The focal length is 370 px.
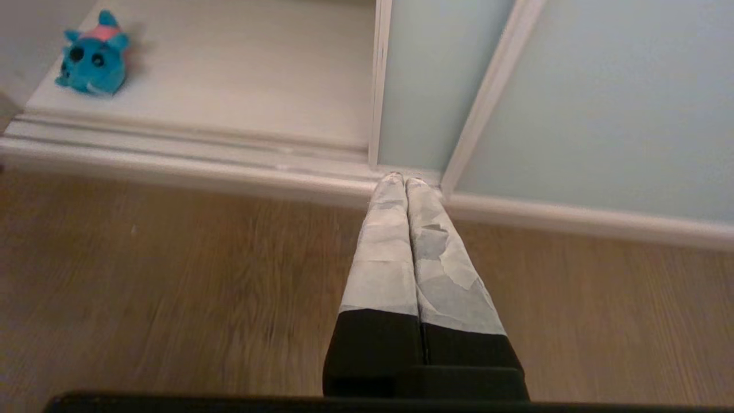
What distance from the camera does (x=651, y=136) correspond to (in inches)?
21.11

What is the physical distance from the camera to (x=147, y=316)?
0.705 m

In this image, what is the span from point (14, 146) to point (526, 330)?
3.708 feet

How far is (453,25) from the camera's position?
0.452 m

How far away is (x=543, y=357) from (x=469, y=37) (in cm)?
59.9

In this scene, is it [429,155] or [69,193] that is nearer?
[429,155]

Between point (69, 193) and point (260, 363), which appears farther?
point (69, 193)

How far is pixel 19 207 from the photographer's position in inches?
31.03

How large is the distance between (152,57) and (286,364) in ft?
2.519

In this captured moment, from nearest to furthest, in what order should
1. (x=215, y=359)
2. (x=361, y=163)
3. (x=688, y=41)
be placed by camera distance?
(x=688, y=41) < (x=215, y=359) < (x=361, y=163)

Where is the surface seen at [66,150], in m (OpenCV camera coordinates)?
(-0.642, -0.126, 0.771)

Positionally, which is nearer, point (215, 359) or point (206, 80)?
point (215, 359)

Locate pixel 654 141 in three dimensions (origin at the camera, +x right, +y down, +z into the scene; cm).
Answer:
(43.0, -10.2, 54.8)

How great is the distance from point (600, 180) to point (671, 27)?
0.314 meters

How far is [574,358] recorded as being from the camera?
0.711 metres

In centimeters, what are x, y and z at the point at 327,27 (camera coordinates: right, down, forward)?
(-10.8, -46.3, 93.1)

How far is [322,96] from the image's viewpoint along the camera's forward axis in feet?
2.758

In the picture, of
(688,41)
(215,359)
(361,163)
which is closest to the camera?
(688,41)

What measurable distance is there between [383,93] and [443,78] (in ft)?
0.306

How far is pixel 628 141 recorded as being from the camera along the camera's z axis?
0.554m

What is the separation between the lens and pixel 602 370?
0.704 meters

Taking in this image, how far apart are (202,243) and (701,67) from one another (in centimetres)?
85.3

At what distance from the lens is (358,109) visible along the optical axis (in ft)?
2.725
